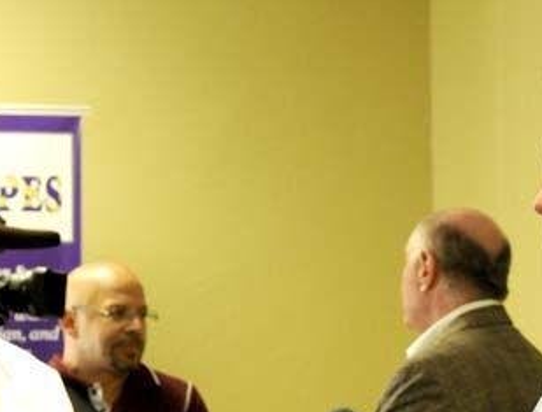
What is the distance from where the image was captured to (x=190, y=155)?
18.5ft

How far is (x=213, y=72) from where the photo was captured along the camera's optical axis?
5.69m

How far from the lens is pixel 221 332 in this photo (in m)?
5.66

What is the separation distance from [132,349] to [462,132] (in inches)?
63.0

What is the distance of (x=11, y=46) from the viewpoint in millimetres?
5479

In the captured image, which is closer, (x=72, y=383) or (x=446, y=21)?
(x=72, y=383)

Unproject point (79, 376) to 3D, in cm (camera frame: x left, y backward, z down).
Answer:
(53, -466, 47)

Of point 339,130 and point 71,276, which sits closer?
point 71,276

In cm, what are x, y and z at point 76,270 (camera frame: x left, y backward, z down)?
(57, -495, 19)

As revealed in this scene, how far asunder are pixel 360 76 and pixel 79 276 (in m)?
1.45

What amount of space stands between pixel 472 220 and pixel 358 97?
5.79 ft

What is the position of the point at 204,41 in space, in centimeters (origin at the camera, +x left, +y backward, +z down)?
(22, -569, -55)

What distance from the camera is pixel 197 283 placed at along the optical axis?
5641 mm

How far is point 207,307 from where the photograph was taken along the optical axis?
5.65 meters

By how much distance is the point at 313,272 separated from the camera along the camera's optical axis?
5778mm

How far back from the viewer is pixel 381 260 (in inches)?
231

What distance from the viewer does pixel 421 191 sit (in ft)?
19.4

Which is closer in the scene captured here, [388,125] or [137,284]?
[137,284]

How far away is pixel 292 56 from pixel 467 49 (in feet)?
1.94

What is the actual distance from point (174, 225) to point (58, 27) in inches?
29.8

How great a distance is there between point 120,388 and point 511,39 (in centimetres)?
173
